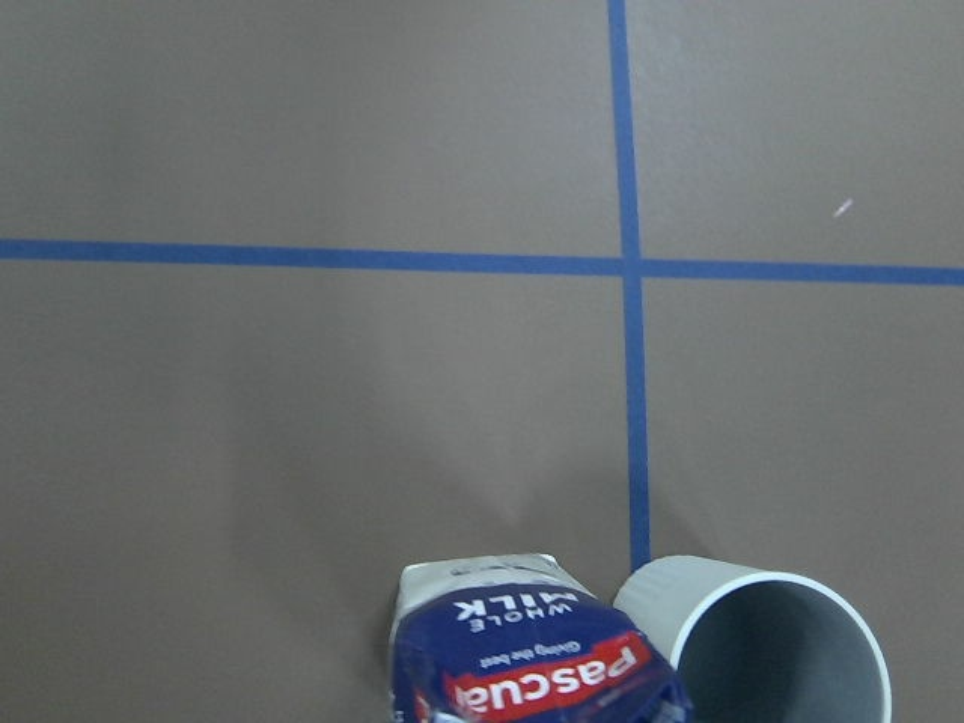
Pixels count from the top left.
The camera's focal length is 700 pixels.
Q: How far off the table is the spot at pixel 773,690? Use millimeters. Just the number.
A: 31
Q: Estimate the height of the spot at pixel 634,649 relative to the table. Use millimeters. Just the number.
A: 149
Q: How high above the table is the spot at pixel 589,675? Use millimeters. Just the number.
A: 155
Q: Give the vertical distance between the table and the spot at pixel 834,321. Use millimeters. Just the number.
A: 0
